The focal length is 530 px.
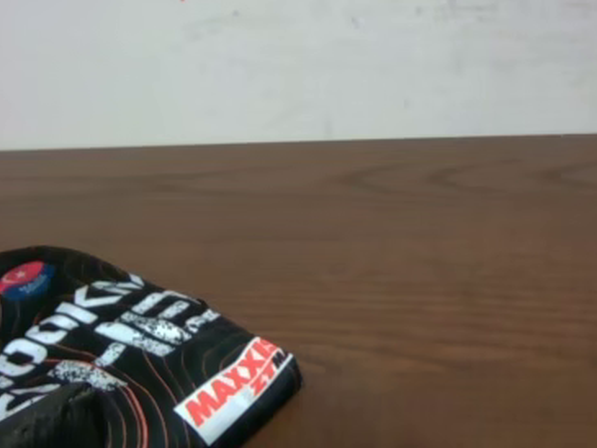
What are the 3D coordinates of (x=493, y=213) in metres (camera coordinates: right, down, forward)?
(0.171, -0.009, 0.451)

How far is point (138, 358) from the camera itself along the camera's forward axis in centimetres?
30.1

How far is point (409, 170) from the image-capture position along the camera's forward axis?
536 millimetres

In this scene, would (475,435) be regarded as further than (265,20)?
No

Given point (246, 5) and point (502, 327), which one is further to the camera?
point (246, 5)

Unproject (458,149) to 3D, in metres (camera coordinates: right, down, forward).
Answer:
(0.176, -0.082, 0.567)

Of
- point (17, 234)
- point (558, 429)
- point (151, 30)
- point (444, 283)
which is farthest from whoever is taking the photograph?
point (151, 30)

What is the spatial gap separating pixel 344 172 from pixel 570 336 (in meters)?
0.29

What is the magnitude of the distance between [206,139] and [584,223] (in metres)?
0.42

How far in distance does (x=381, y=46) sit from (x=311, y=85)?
87 mm

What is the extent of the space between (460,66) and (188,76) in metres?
0.30

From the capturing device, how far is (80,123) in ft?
2.14

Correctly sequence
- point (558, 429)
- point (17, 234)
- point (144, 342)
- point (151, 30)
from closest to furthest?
point (558, 429) < point (144, 342) < point (17, 234) < point (151, 30)

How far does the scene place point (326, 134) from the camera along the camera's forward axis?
612 millimetres

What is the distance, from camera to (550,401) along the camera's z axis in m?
0.28

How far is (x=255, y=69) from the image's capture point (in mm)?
586

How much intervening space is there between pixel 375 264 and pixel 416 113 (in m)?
0.24

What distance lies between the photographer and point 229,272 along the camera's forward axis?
16.49 inches

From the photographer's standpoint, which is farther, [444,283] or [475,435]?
[444,283]

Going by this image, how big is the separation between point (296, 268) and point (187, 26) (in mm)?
314

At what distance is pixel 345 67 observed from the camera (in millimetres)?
569

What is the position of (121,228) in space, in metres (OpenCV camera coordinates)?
(-0.156, 0.004, 0.492)

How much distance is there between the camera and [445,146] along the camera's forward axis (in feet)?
1.90
